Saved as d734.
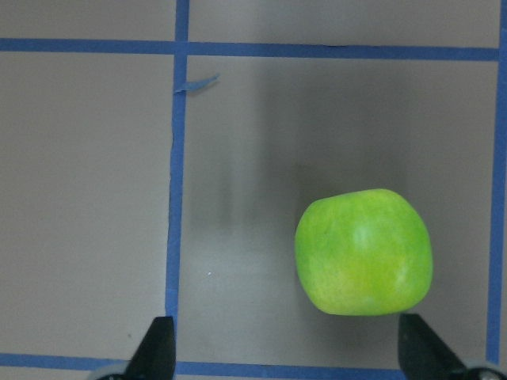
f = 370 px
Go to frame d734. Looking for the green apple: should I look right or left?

Right.

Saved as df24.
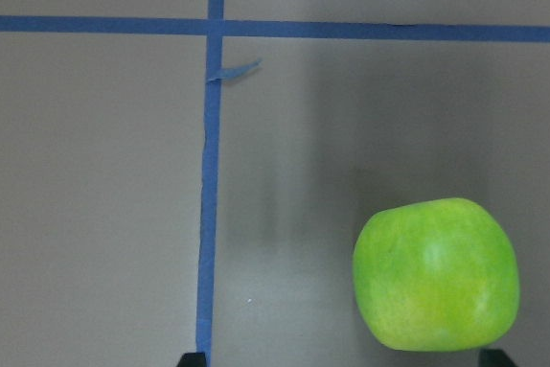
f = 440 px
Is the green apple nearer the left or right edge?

Right.

